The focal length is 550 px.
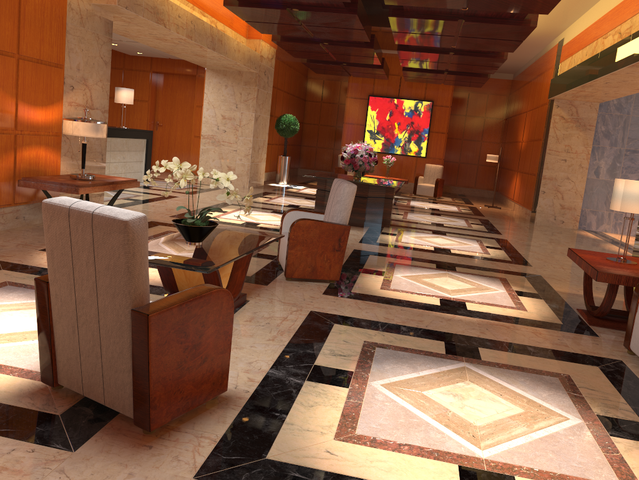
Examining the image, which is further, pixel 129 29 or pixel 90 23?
pixel 129 29

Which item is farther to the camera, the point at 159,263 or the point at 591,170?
the point at 591,170

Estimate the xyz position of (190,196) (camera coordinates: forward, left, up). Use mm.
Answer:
(10652, 2482, 409)

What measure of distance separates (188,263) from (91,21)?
5074mm

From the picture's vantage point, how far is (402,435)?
8.54 ft

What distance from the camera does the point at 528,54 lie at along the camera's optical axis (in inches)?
585

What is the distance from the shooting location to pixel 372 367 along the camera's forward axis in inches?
132

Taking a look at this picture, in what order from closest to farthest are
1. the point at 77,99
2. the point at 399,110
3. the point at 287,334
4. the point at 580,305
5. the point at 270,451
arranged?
1. the point at 270,451
2. the point at 287,334
3. the point at 580,305
4. the point at 77,99
5. the point at 399,110

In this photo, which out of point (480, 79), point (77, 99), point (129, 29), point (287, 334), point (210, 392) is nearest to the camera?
point (210, 392)

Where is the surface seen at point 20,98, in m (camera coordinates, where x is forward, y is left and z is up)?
(5.98, 3.23, 1.29)

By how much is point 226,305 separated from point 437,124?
1521 centimetres

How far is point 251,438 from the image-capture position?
96.2 inches

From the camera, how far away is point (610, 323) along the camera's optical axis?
482 cm

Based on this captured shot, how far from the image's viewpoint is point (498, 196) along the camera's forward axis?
18.3 m

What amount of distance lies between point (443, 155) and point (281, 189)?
5.74 meters

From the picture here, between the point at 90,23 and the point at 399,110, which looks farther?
the point at 399,110

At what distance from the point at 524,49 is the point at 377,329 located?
12308 mm

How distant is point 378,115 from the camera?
1716 cm

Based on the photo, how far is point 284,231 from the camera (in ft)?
18.7

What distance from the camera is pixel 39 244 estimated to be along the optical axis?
5557 mm

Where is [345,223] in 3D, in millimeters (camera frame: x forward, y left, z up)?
(5240, -245, -53)

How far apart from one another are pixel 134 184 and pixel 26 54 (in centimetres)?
183

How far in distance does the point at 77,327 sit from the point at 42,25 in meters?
4.97
